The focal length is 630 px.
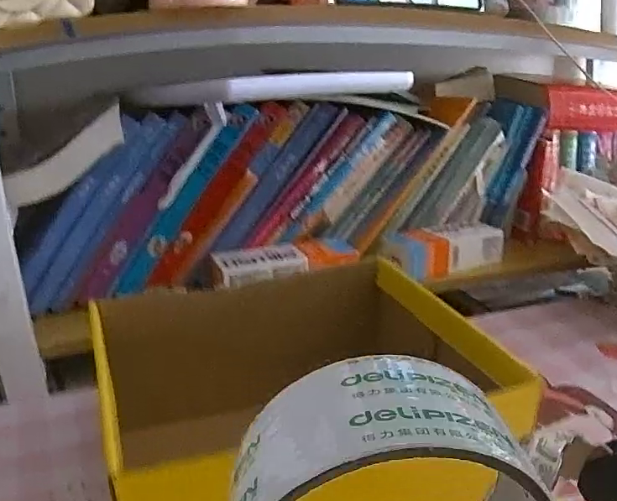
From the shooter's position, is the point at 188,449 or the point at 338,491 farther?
the point at 188,449

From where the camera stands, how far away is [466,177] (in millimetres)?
741

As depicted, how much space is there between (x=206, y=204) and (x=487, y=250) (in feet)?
1.070

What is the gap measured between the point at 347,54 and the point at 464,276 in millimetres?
336

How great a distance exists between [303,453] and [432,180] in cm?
63.7

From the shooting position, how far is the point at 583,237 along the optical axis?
0.673 m

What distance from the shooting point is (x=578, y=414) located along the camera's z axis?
1.640ft

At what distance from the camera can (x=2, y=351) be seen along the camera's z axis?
19.92 inches

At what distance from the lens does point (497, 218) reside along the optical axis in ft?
2.553

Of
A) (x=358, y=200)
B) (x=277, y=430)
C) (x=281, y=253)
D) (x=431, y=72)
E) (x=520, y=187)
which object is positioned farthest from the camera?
(x=431, y=72)

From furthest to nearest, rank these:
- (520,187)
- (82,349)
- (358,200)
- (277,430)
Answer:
(520,187) > (358,200) > (82,349) > (277,430)

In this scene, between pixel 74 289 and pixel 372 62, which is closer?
pixel 74 289

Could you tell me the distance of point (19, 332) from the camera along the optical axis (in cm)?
50.9

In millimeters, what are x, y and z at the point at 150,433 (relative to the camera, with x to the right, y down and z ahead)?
(-127, 146, 479)

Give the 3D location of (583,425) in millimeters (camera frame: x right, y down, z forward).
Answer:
(237, 137, 483)

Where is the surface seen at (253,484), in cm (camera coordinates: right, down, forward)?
(-1.1, 4.7, 11.9)

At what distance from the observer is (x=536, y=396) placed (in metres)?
0.331

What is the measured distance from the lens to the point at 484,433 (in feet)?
0.398

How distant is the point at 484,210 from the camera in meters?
0.774

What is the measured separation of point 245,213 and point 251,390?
0.692 feet

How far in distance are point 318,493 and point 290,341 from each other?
21.6 cm

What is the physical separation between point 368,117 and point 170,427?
39.0cm

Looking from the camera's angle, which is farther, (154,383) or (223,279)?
(223,279)
